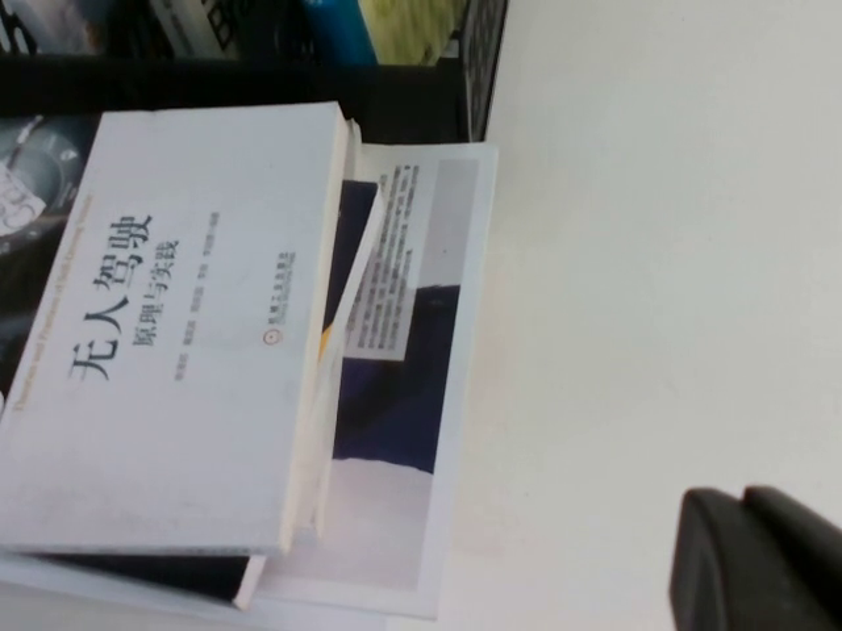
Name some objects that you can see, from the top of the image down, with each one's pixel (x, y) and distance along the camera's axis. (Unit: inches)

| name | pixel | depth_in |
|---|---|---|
| black storage box | [450, 100] | 14.1 |
| white book | [162, 395] | 11.0 |
| magazine | [383, 546] | 11.3 |

